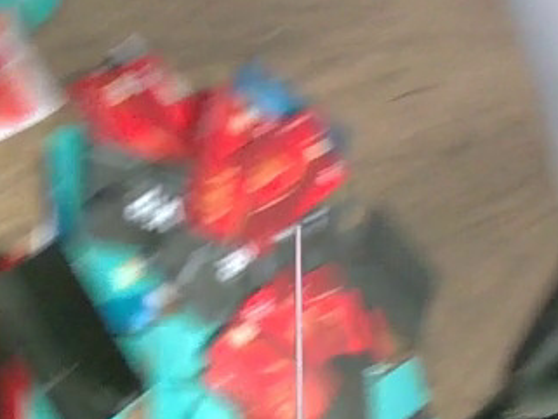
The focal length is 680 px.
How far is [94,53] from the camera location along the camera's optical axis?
1.192 ft

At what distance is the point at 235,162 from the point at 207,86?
4.9 centimetres

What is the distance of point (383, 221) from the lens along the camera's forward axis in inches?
19.20

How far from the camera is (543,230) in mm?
642

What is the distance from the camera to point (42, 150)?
0.332 meters

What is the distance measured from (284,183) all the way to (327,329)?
0.095 m

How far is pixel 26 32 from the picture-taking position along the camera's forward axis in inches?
13.39

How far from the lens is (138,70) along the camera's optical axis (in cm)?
37.4

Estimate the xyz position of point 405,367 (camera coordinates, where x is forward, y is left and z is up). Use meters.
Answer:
(0.470, -0.089, -0.111)

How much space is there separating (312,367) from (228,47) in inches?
7.91

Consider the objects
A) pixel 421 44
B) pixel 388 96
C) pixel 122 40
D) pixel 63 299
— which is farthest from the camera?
pixel 421 44

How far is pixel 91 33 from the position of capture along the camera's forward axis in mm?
365

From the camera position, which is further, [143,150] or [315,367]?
[315,367]

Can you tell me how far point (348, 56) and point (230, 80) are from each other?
117 mm

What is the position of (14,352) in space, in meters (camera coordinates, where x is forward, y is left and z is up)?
(0.299, 0.117, -0.063)

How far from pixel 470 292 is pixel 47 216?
1.140ft

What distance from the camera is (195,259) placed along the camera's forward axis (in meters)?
0.366

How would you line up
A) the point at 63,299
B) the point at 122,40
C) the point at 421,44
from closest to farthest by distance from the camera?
the point at 63,299, the point at 122,40, the point at 421,44

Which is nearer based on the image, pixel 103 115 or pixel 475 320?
pixel 103 115

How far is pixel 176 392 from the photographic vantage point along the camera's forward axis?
1.143ft

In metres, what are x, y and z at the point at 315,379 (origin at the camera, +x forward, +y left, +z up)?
(0.408, -0.022, -0.104)

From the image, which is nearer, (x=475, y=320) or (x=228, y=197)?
(x=228, y=197)

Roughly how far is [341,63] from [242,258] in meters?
0.181
